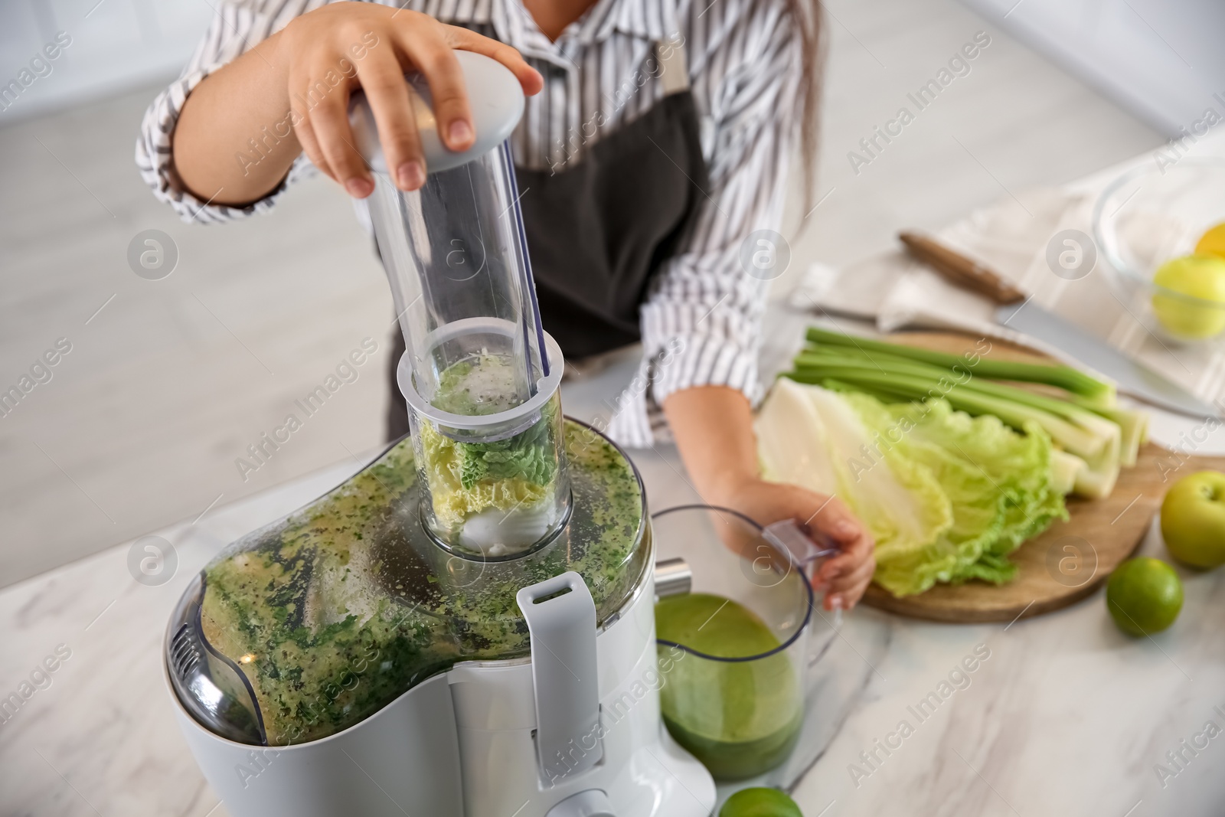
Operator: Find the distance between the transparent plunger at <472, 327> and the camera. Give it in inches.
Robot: 28.7
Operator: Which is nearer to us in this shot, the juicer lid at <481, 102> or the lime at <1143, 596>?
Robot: juicer lid
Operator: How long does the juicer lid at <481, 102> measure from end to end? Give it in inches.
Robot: 3.0
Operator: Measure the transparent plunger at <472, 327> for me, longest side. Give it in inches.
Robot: 9.8
